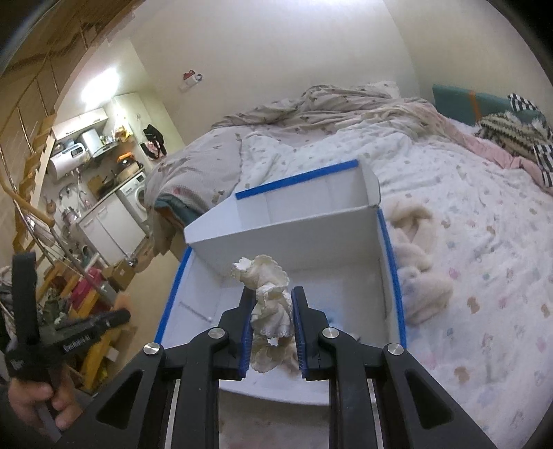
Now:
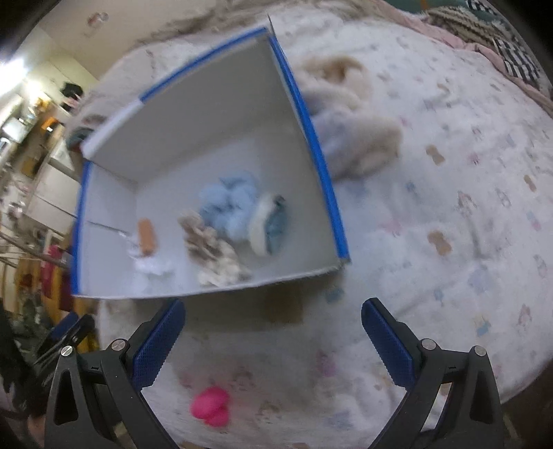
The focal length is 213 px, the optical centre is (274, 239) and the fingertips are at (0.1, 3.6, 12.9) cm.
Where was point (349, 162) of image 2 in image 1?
[411, 314]
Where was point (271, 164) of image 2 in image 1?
[354, 306]
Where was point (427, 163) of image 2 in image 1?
[466, 313]
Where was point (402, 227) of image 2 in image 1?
[438, 363]
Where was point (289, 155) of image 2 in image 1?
[369, 302]
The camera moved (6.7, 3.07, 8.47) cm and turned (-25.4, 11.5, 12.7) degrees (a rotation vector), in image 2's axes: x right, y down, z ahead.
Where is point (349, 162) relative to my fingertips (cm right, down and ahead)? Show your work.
Match in image 1: (411, 314)
Lens distortion: too large to triangulate
Estimated depth ≈ 21.3 cm
Right of the camera ≈ 8.2 cm
Down from the camera ≈ -8.5 cm
Offset = (right, down, depth) − fingertips = (8.2, -8.5, 21.3) − (0.1, 3.6, 12.9) = (8.1, -12.1, 8.4) cm
Between the fingers? no
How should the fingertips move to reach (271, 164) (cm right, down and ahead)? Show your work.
Match in image 1: (354, 306)
Lens distortion: too large to triangulate
Estimated depth ≈ 24.8 cm
Right of the camera ≈ -0.4 cm
Down from the camera ≈ -9.2 cm
Offset = (right, down, depth) − fingertips = (-0.4, -9.2, 24.8) − (0.1, 3.6, 12.9) = (-0.5, -12.8, 11.9) cm
Between the fingers? no
